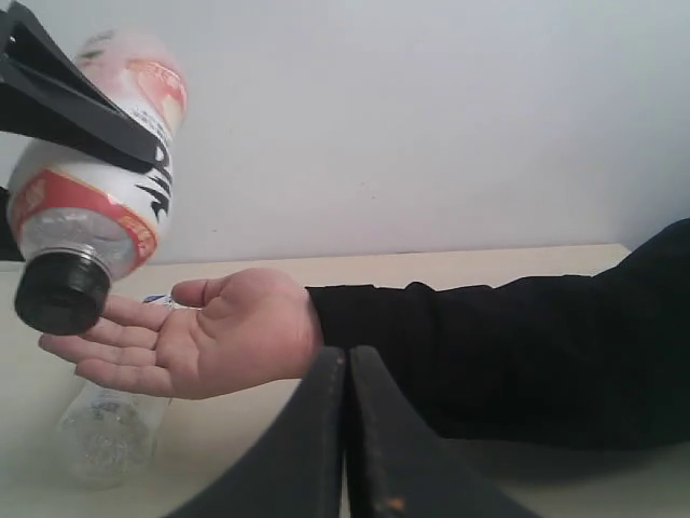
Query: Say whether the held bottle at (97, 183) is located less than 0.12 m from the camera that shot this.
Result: no
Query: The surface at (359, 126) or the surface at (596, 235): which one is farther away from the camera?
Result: the surface at (596, 235)
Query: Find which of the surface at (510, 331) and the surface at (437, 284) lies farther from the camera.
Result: the surface at (437, 284)
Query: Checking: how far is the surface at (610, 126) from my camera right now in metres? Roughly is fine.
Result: about 0.62 m
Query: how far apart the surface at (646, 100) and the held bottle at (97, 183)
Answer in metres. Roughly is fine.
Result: about 0.62 m
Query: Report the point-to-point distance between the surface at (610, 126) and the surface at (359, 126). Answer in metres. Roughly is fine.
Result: about 0.29 m
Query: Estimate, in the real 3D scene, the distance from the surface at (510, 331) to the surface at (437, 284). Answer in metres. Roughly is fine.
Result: about 0.32 m
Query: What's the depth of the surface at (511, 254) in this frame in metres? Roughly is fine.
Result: about 0.70 m
